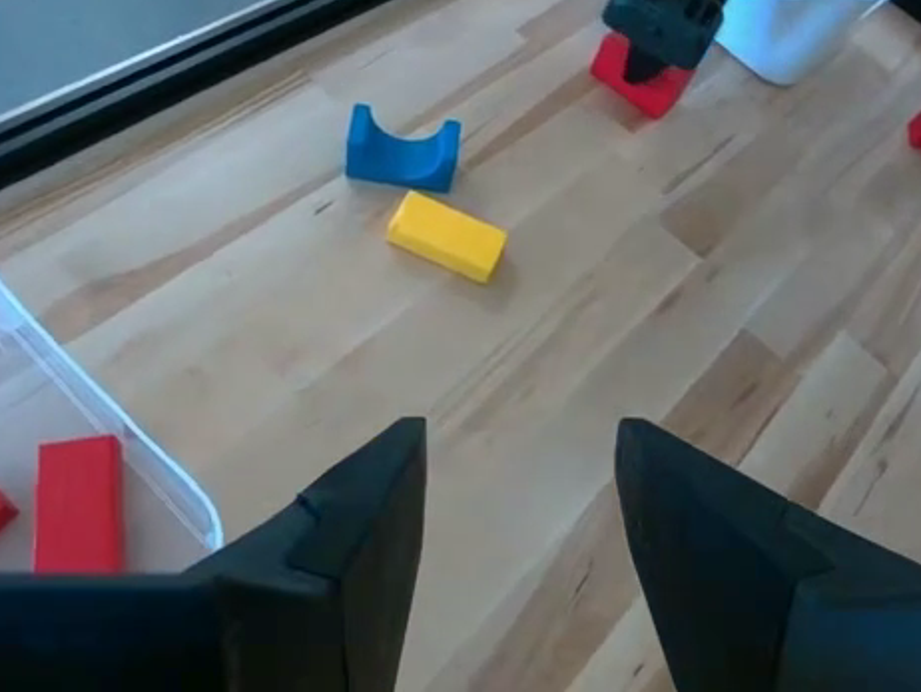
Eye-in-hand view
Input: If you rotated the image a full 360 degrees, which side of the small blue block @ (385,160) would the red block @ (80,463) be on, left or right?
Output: left
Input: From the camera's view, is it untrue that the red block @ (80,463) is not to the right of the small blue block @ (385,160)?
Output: no
